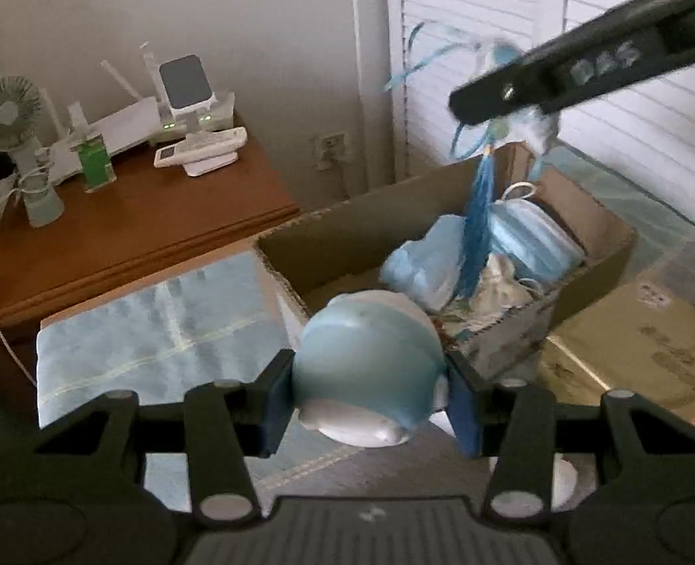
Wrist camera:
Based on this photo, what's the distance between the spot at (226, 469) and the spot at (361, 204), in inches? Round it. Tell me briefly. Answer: The segment joining the spot at (226, 469) and the spot at (361, 204) has a length of 11in.
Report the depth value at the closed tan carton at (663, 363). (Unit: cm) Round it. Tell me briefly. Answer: The closed tan carton at (663, 363) has a depth from the camera of 22cm.
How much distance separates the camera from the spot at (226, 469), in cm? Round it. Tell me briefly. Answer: Along the camera's viewing axis, the spot at (226, 469) is 7cm out.
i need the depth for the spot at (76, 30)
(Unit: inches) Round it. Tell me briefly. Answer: The z-distance from the camera to the spot at (76, 30) is 26in.
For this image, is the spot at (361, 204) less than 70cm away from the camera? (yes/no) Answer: Yes
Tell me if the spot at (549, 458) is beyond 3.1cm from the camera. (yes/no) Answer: Yes
